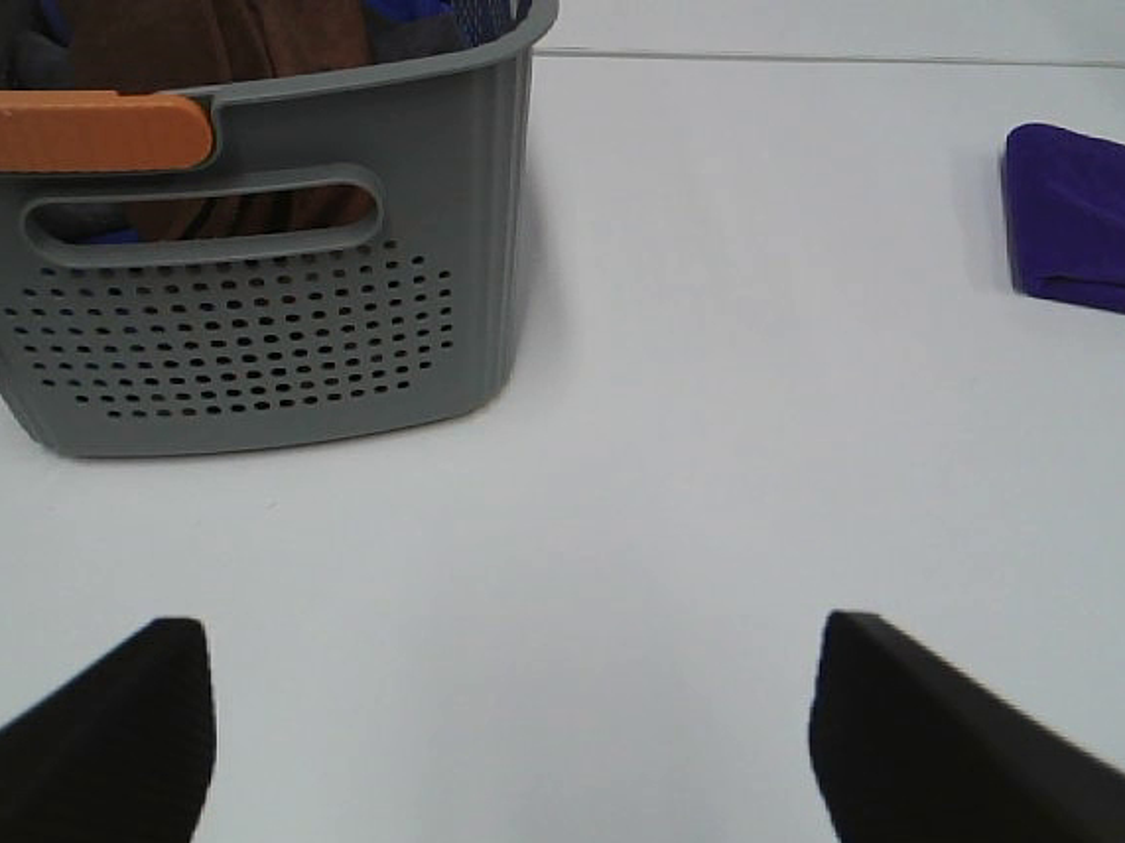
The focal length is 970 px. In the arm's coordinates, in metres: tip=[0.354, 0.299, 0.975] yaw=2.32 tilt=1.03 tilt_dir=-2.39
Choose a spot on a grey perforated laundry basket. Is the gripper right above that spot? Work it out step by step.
Grey perforated laundry basket: pixel (261, 314)
Spot straight below the gripper: below the image
Error right in the image ≈ -0.097 m
Error up in the image ≈ 0.226 m
Image right, in the arm's axes = (cos(yaw), sin(yaw)) = (cos(2.32), sin(2.32)) = (-0.681, 0.732)
Image up, in the arm's axes = (-sin(yaw), cos(yaw)) = (-0.732, -0.681)
Move = error right × image right + error up × image up = -0.097 × (-0.681, 0.732) + 0.226 × (-0.732, -0.681) = (-0.099, -0.225) m
Goal = tip + move = (0.354, 0.299) + (-0.099, -0.225) = (0.255, 0.074) m
Distance to move = √((-0.099)² + (-0.225)²) = 0.246 m
Lined up (within 0.02 m)? 0.246 ≥ 0.02, so no
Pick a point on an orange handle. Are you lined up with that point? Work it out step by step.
Orange handle: pixel (44, 129)
Spot straight below the gripper: below the image
Error right in the image ≈ -0.141 m
Error up in the image ≈ 0.207 m
Image right, in the arm's axes = (cos(yaw), sin(yaw)) = (cos(2.32), sin(2.32)) = (-0.681, 0.732)
Image up, in the arm's axes = (-sin(yaw), cos(yaw)) = (-0.732, -0.681)
Move = error right × image right + error up × image up = -0.141 × (-0.681, 0.732) + 0.207 × (-0.732, -0.681) = (-0.056, -0.244) m
Goal = tip + move = (0.354, 0.299) + (-0.056, -0.244) = (0.298, 0.055) m
Distance to move = √((-0.056)² + (-0.244)²) = 0.250 m
Lined up (within 0.02 m)? 0.250 ≥ 0.02, so no
